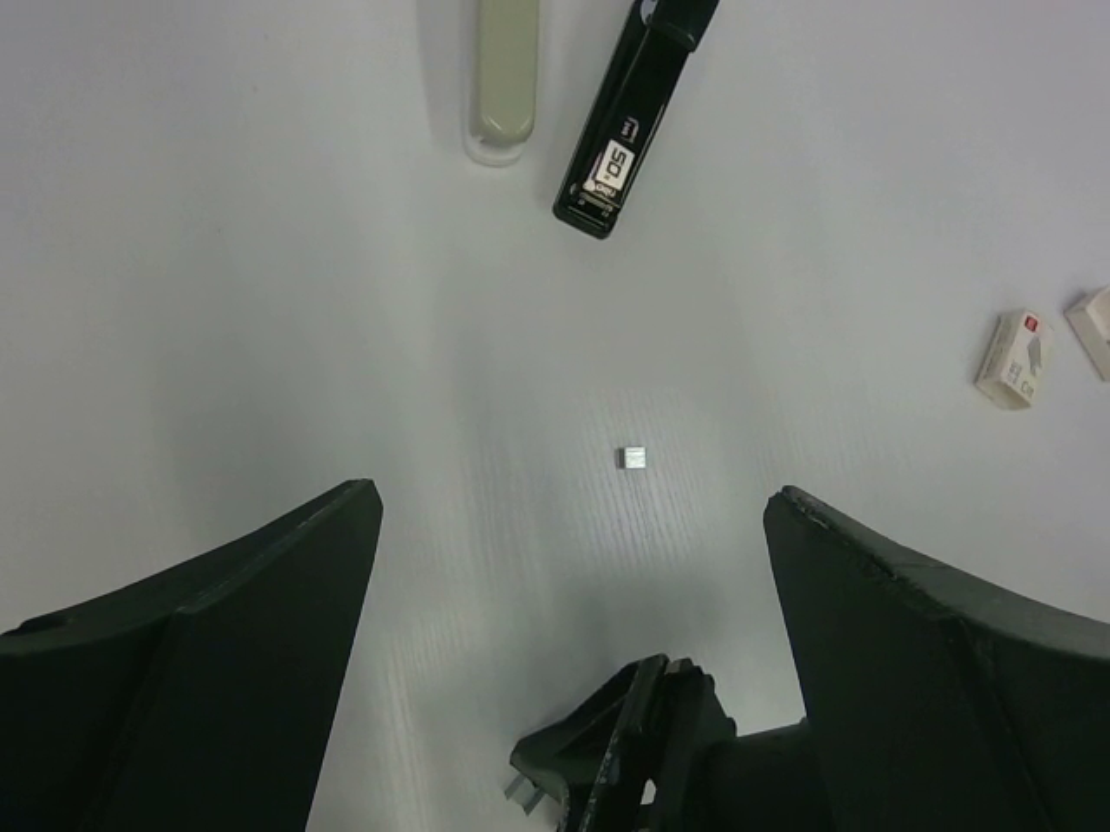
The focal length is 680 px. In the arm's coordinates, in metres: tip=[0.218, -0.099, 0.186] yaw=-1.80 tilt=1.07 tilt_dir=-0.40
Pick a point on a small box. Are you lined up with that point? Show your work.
Small box: pixel (1012, 373)
Where the gripper would land if lowered vertically: (463, 519)
Error right in the picture ≈ 0.317 m
Error up in the picture ≈ 0.084 m
Picture right, in the arm's axes = (cos(yaw), sin(yaw)) = (cos(-1.80), sin(-1.80)) = (-0.227, -0.974)
Picture up, in the arm's axes = (-sin(yaw), cos(yaw)) = (0.974, -0.227)
Move = error right · picture right + error up · picture up = 0.317 · (-0.227, -0.974) + 0.084 · (0.974, -0.227) = (0.010, -0.328) m
Target = tip + move = (0.218, -0.099) + (0.010, -0.328) = (0.228, -0.427) m
Distance to move = √(0.010² + (-0.328)²) = 0.328 m
Lined up (within 0.02 m)? 0.328 ≥ 0.02, so no
